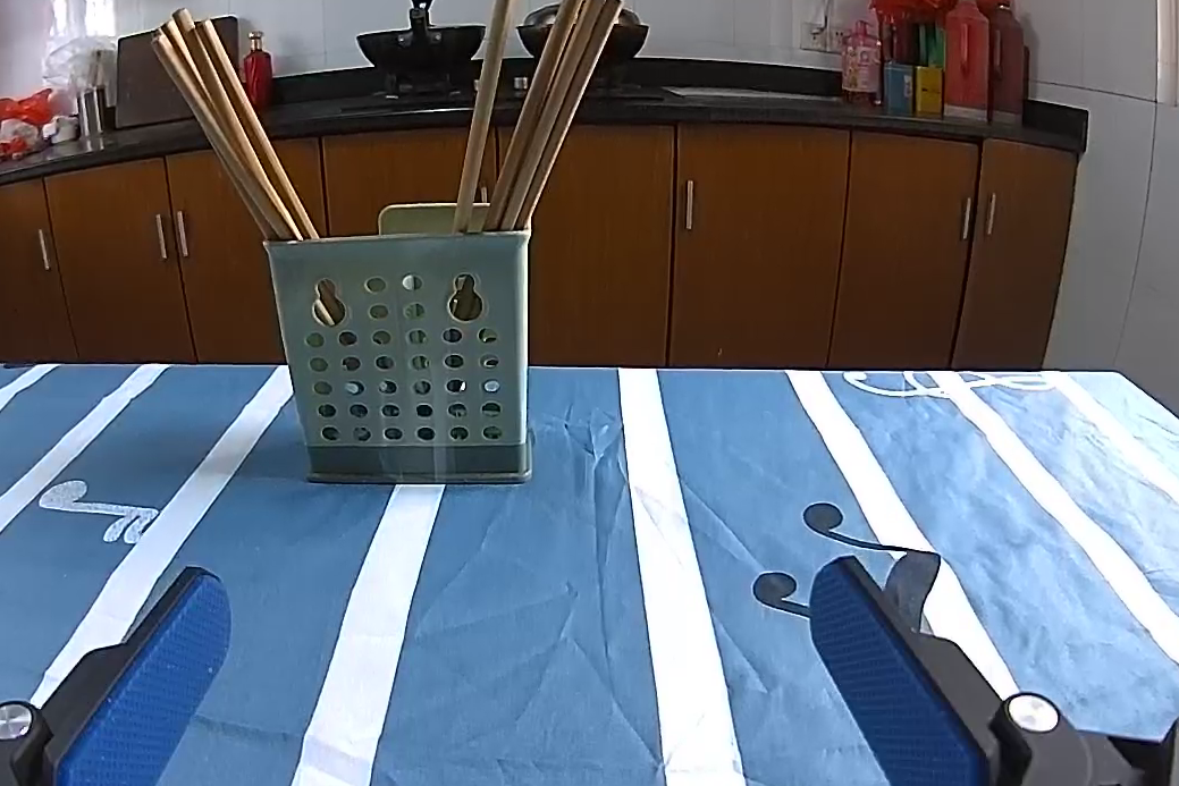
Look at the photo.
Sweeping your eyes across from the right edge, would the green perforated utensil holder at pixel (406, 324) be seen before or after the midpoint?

after

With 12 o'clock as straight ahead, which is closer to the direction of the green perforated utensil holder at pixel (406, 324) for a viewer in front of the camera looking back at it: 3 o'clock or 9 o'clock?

3 o'clock

